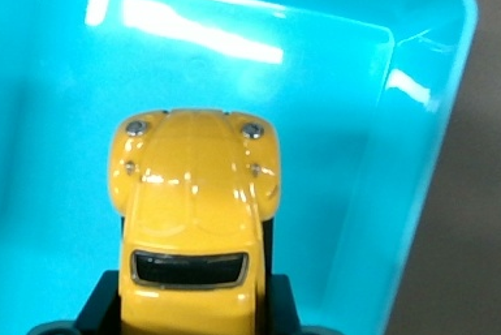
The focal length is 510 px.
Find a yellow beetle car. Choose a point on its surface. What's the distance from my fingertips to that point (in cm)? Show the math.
Where the fingertips would meet: at (195, 319), depth ~ 16.4 cm
Yellow beetle car: at (194, 174), depth ~ 12.9 cm
Forward = object depth - fingertip depth = 12.9 - 16.4 = -3.5 cm
Right of the fingertips ~ 0.2 cm
Down from the fingertips ~ -5.1 cm
Distance = sqrt(forward**2 + right**2 + down**2) = sqrt((-3.5)**2 + 0.2**2 + (-5.1)**2) = 6.2 cm
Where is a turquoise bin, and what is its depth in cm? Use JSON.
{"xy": [56, 17], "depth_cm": 31.6}
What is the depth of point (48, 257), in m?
0.334
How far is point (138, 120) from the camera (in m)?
0.144
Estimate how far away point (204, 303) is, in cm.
12.2
